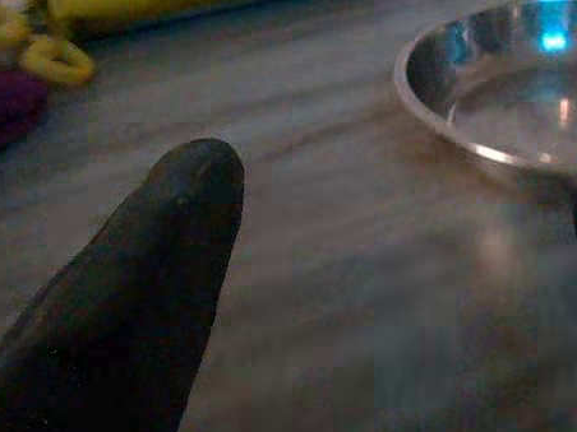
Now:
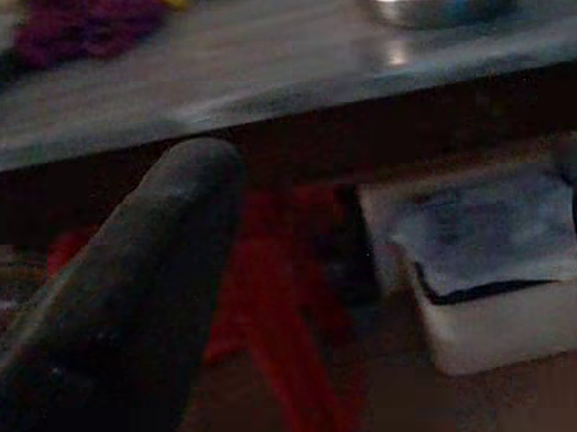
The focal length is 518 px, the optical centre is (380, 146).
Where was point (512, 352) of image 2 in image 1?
out of view
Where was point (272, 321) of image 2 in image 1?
out of view
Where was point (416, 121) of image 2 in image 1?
out of view
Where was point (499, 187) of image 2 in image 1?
hidden
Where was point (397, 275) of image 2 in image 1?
hidden
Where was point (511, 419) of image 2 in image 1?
out of view
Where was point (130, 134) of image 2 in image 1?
out of view
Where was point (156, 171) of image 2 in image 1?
on the gripper
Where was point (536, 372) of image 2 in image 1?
out of view
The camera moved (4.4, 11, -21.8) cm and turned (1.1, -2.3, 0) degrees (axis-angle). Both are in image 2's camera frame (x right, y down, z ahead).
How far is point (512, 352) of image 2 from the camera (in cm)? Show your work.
Match in image 1: out of view, so can't triangulate
Depth ~ 91.7 cm
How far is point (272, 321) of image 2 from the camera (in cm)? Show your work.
Match in image 1: out of view, so can't triangulate
Depth ~ 60.7 cm
